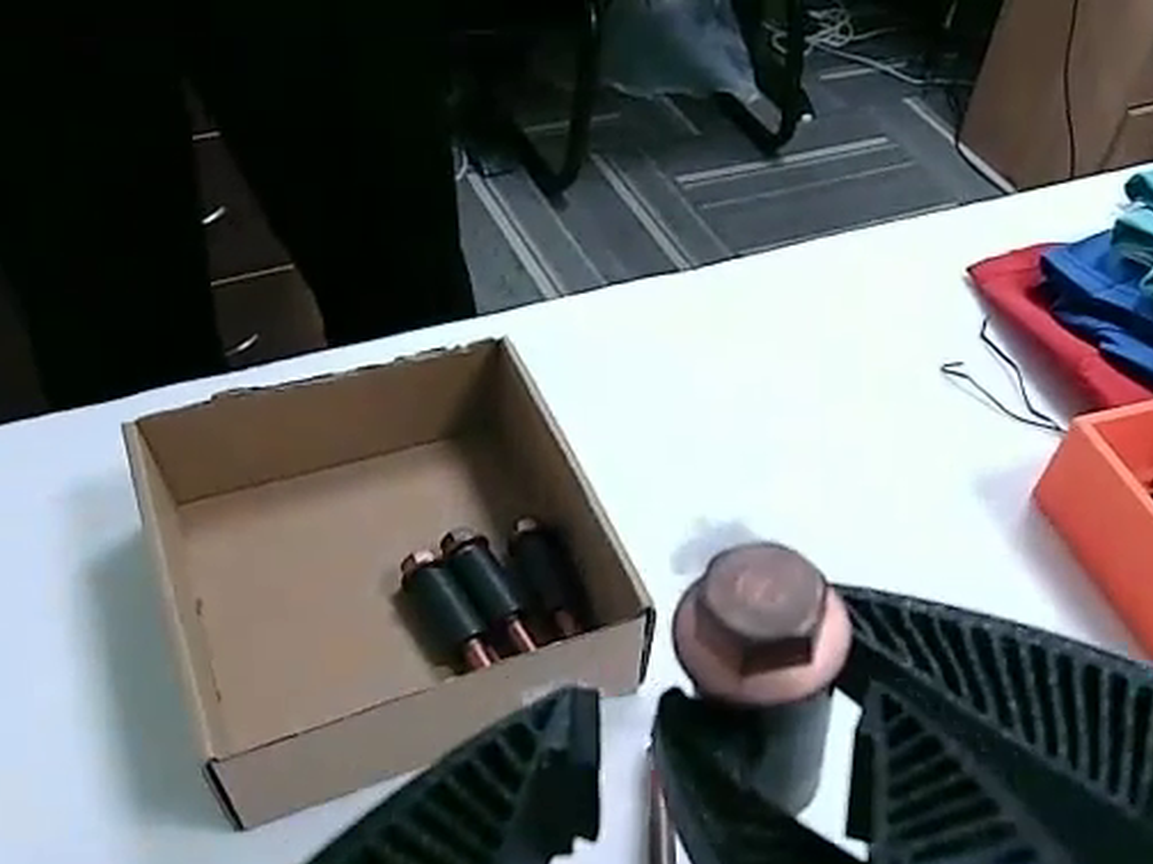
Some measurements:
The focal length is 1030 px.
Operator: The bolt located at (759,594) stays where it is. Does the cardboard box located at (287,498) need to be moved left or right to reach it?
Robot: right
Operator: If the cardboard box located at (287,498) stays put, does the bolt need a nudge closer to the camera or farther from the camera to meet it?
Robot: farther
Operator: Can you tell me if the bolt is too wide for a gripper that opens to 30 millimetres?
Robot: nope
